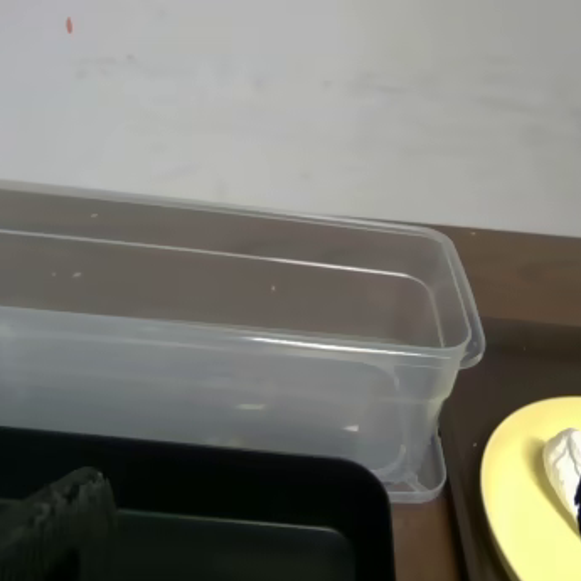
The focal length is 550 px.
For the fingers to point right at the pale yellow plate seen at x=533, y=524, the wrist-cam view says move down.
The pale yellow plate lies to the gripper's right.
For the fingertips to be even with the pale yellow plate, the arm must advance 13.5 cm.
